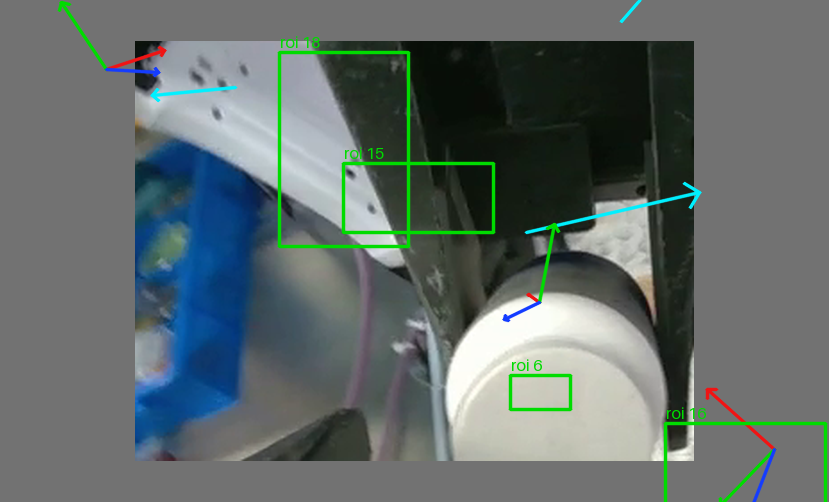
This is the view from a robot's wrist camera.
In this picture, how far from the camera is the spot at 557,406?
roughly 15.1 cm
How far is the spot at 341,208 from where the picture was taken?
roughly 54.4 cm
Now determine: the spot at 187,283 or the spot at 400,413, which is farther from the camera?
the spot at 187,283
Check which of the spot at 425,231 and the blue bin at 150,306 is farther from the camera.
the blue bin at 150,306
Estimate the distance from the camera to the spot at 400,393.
roughly 70.1 cm
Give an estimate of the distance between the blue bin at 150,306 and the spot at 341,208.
roughly 44.6 cm
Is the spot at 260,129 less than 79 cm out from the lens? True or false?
true
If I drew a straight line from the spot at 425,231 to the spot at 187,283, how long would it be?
roughly 66.4 cm
